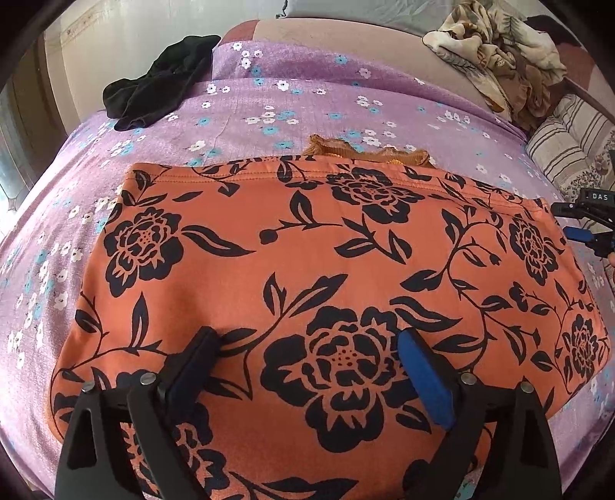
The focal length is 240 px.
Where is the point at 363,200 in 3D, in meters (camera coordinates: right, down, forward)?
(0.042, -0.047, 0.166)

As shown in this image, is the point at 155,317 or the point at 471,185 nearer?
the point at 155,317

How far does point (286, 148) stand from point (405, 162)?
141mm

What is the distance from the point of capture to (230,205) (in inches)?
6.34

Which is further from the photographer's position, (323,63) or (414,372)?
(323,63)

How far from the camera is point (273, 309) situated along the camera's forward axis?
0.396 feet

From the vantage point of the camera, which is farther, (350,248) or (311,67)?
(311,67)

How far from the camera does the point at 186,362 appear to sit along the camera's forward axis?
79mm

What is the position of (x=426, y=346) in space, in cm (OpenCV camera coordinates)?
(5.3, 3.7, 9.1)

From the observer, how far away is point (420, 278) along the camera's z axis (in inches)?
5.26

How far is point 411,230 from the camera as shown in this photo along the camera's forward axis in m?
0.15

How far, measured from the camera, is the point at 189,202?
0.17 metres

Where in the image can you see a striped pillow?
(569, 154)

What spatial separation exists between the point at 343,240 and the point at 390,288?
4.2cm

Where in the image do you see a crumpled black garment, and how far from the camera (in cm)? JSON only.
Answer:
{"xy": [162, 85], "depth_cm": 32.7}

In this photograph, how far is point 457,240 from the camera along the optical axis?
15.1 cm

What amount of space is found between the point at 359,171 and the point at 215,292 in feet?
0.53

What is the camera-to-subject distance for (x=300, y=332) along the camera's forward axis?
114 mm

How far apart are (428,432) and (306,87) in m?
0.53
